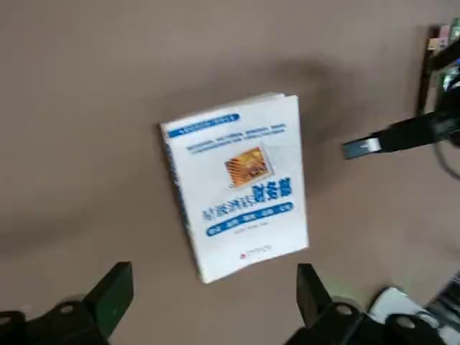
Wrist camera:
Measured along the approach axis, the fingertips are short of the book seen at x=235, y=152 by 21 cm.
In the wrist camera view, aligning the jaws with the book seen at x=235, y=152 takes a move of 1 cm to the right and 5 cm up.
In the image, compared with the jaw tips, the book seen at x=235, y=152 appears higher.
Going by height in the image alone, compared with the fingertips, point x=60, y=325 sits lower.
